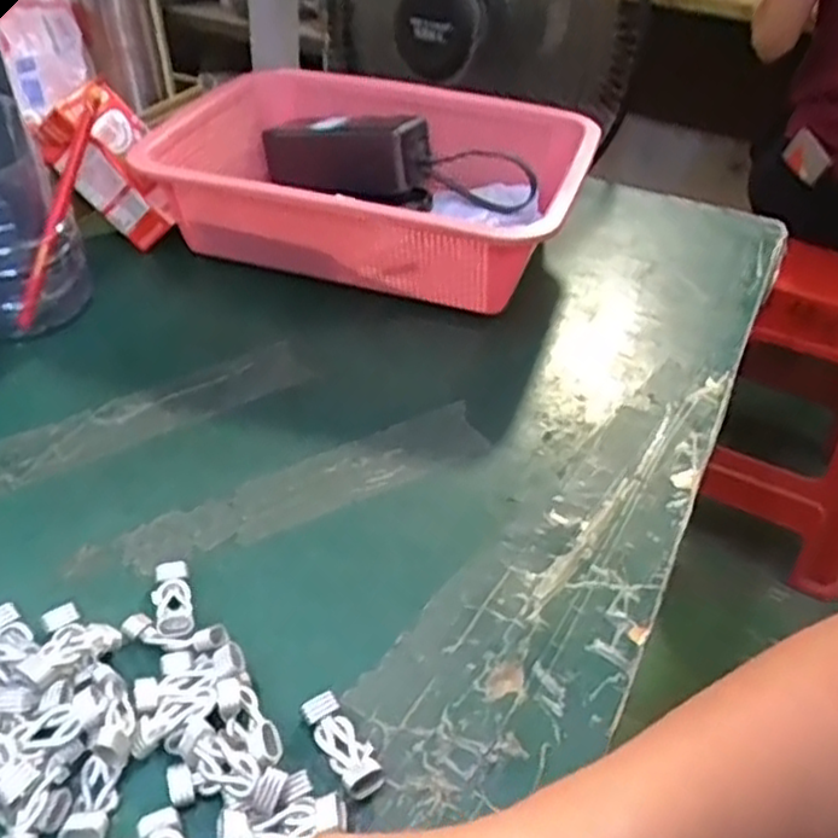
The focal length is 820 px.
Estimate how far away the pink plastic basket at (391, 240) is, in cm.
62.3
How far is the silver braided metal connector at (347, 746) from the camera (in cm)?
32.3
